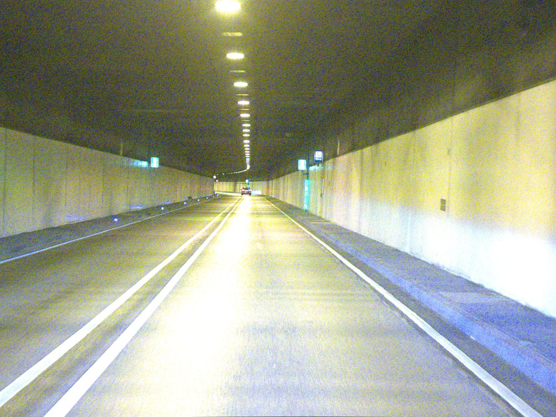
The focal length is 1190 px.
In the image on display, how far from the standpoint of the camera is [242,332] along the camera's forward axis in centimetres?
1253

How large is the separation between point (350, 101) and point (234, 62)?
49.8 ft

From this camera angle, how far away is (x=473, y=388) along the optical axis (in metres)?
9.09

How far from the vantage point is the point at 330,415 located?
7982 millimetres

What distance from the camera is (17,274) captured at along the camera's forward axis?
65.2 ft

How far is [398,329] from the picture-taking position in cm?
1280

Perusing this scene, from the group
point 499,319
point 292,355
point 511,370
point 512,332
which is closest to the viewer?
point 511,370

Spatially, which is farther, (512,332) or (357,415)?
(512,332)

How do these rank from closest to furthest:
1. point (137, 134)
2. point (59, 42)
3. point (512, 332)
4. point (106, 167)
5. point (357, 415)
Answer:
point (357, 415), point (512, 332), point (59, 42), point (106, 167), point (137, 134)

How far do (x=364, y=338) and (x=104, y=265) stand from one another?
36.6 ft

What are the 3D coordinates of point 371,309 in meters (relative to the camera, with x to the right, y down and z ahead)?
(1.16, 1.24, 14.78)

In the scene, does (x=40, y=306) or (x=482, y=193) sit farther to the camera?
(x=482, y=193)

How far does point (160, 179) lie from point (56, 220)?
3543 centimetres

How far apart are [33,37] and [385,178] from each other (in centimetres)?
1054

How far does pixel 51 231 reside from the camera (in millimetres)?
32867

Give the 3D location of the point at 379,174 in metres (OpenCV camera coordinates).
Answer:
(2.91, -0.96, 34.01)

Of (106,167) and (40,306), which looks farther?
(106,167)

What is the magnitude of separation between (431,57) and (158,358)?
49.3 feet

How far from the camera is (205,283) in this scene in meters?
18.6

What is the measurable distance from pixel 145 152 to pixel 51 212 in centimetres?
2754

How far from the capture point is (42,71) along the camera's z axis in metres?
32.9

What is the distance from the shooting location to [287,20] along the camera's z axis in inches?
958

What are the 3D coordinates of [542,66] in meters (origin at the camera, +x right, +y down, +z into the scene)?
(3.21, -1.71, 14.39)
